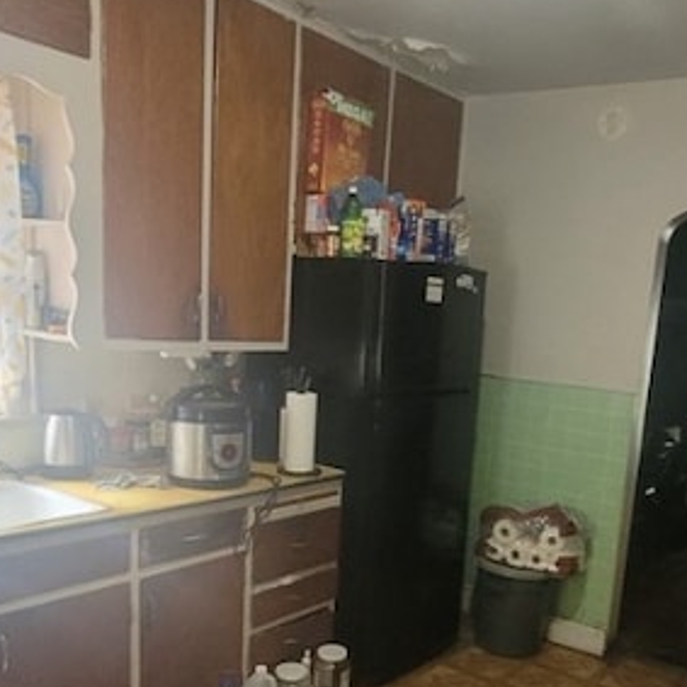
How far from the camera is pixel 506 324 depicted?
11.9 feet

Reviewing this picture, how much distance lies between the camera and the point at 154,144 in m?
2.54

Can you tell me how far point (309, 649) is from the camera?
8.83 feet

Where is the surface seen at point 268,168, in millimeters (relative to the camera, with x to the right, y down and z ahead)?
(-241, -562, 2870)

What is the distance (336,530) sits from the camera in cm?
280

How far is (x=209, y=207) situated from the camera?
2697 millimetres

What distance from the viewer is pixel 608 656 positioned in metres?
3.18

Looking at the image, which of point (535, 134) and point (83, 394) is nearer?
point (83, 394)

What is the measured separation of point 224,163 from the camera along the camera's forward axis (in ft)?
8.98

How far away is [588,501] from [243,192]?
1915 mm

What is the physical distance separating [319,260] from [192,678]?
4.94 feet

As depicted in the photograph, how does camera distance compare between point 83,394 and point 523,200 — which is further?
point 523,200

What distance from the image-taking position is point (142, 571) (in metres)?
2.17

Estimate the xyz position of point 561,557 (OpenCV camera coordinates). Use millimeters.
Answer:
(939, 913, 3114)

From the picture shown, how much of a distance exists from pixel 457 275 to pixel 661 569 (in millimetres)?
2704

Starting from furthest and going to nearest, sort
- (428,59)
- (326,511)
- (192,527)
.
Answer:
1. (428,59)
2. (326,511)
3. (192,527)

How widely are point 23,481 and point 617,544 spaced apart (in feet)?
7.79

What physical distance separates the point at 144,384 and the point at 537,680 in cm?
194

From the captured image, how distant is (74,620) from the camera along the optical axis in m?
2.00

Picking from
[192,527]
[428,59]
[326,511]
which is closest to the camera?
[192,527]

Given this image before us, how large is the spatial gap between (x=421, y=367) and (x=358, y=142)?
0.91 meters

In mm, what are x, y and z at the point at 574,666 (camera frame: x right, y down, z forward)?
(1010, 1404, 3080)

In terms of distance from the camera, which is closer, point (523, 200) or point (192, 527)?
point (192, 527)
